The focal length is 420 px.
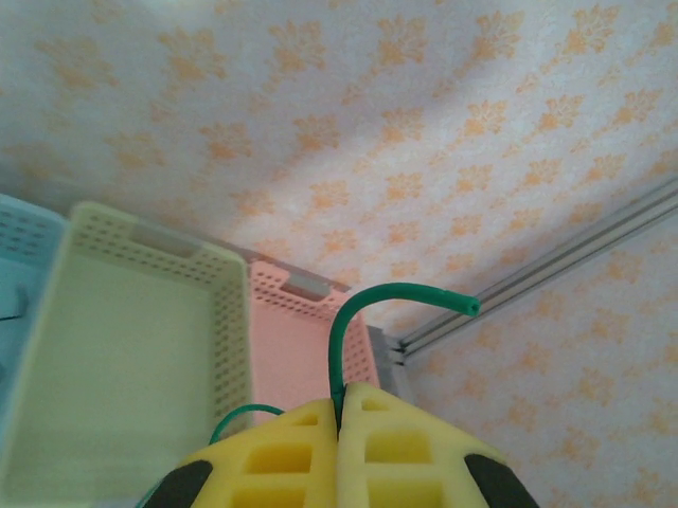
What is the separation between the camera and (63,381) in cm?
40.6

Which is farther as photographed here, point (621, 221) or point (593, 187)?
point (621, 221)

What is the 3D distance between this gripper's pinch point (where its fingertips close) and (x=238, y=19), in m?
0.35

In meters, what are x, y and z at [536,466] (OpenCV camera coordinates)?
(0.316, 0.330, 0.644)

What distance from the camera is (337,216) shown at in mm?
553

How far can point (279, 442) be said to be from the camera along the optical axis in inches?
2.79

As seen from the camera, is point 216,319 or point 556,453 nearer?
point 216,319

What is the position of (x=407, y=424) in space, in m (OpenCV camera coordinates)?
(0.013, 0.030, 0.074)

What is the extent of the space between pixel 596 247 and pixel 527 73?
36.0 cm

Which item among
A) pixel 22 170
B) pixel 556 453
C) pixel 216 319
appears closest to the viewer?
pixel 22 170

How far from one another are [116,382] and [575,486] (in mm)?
636

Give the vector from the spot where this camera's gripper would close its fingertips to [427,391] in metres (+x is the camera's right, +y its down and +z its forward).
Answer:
(0.187, 0.239, 0.740)

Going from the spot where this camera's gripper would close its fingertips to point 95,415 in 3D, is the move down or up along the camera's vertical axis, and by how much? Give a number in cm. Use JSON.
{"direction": "down", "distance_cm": 12.5}

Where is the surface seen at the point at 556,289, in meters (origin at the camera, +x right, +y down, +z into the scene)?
(0.379, 0.059, 0.704)

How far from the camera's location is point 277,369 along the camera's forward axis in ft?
1.94

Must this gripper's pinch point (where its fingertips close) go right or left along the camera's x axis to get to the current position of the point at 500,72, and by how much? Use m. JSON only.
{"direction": "right", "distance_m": 0.168}

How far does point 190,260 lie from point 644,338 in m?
0.64

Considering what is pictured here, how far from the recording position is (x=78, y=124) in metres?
0.39

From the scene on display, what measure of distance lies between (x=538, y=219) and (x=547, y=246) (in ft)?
0.28

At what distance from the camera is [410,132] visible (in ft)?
1.52

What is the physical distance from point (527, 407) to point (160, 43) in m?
0.72

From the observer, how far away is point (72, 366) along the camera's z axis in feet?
1.37

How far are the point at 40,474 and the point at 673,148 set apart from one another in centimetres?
80.2

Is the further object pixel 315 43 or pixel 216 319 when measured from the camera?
pixel 216 319

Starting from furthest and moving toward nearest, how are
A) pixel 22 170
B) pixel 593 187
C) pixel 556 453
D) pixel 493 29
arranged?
1. pixel 556 453
2. pixel 593 187
3. pixel 22 170
4. pixel 493 29

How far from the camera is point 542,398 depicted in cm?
66.9

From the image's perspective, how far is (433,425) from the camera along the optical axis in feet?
0.24
